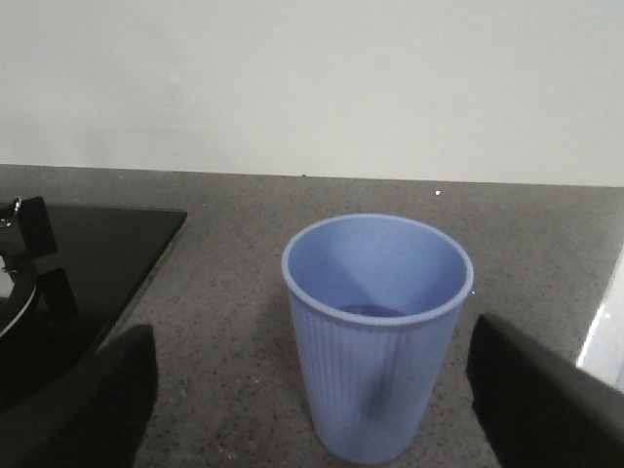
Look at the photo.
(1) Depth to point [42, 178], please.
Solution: Around 20.6 inches.
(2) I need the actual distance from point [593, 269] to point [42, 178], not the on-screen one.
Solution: My estimate is 21.4 inches.
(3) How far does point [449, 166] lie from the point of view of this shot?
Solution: 21.2 inches, roughly.
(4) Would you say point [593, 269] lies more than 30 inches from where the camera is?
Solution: No.
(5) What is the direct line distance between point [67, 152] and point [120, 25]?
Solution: 6.6 inches or so.
